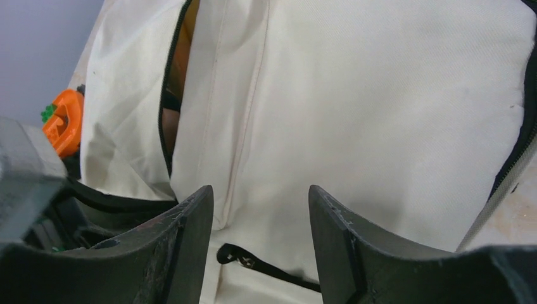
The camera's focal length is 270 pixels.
### Is it a move to the right to line the TCP up with the zipper near x=163, y=96?
No.

### How far to go forward till I'm level with the zipper near x=163, y=96? I need it in inches.
3.1

### Is the gripper to the left of the thin black strap near x=230, y=253 in the image?
No.

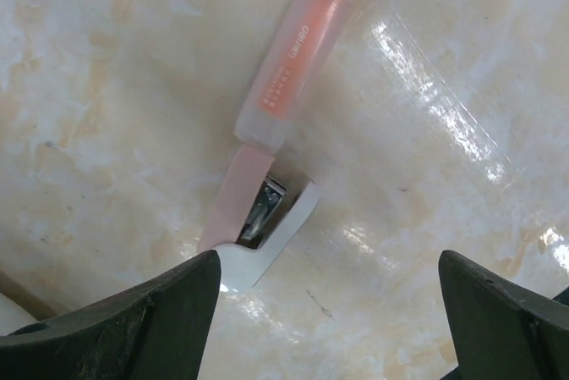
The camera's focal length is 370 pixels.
### How far to go forward till I'm level with the pinkish tube near x=317, y=17? I need it in inches.
3.0

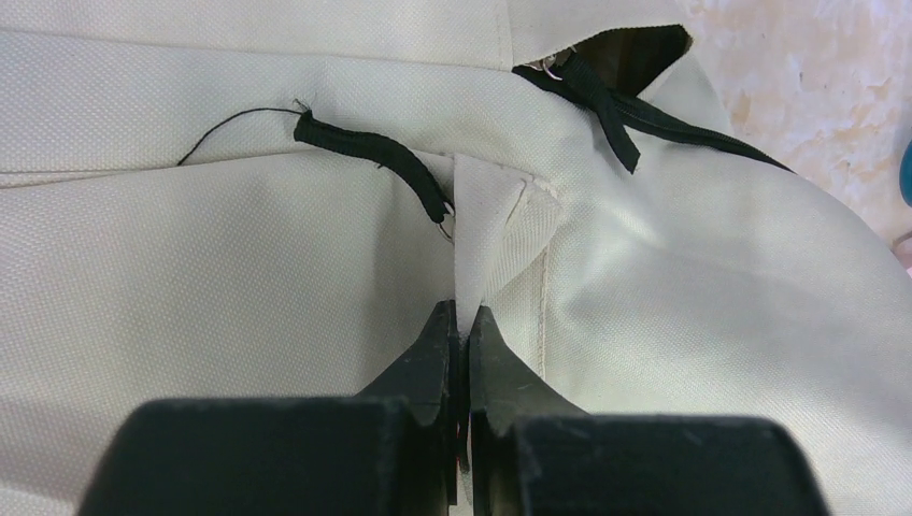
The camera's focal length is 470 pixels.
### How far to go forward till I'm level with the black zipper pull strap near x=369, y=145? I need it in inches.
1.0

